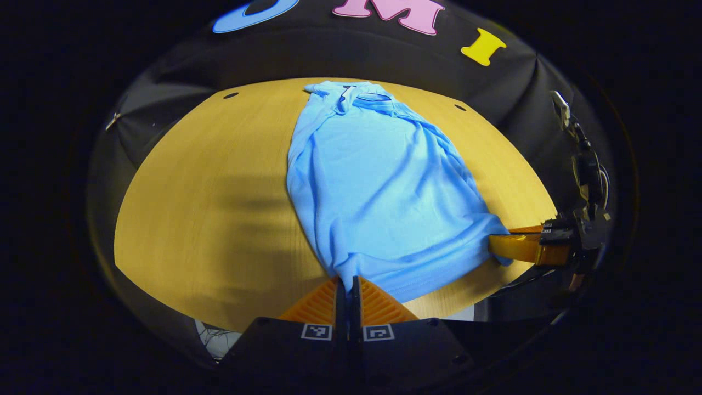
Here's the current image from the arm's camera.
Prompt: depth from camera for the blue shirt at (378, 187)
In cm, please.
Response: It's about 20.6 centimetres away.

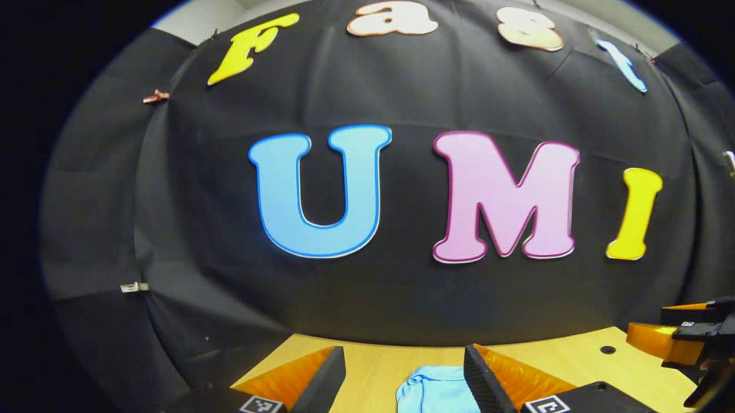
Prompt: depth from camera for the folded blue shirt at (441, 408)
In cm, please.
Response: It's about 30.1 centimetres away.

